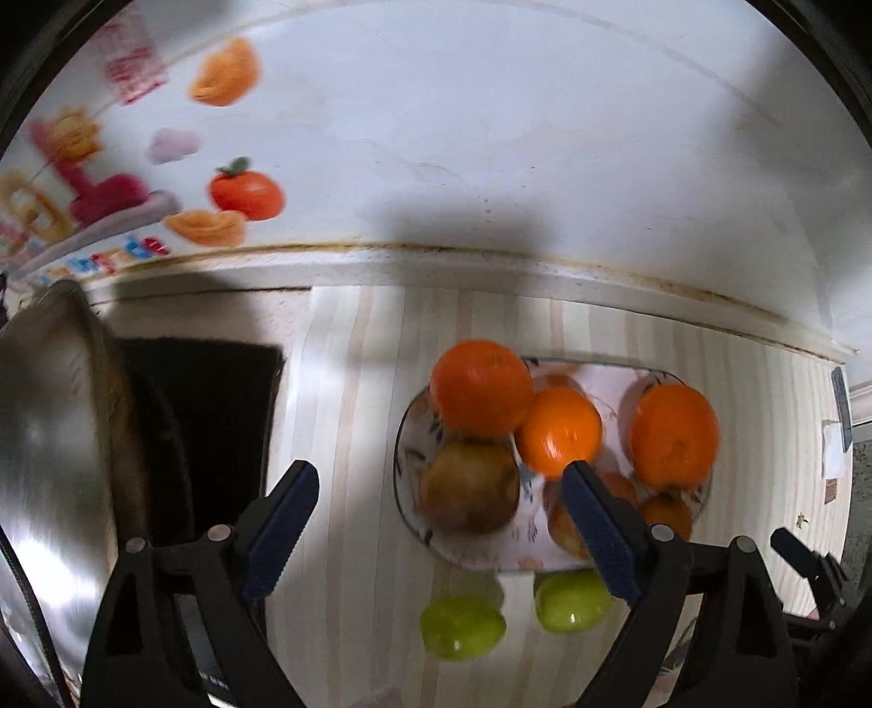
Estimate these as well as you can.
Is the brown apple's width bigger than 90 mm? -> No.
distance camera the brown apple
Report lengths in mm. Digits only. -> 181
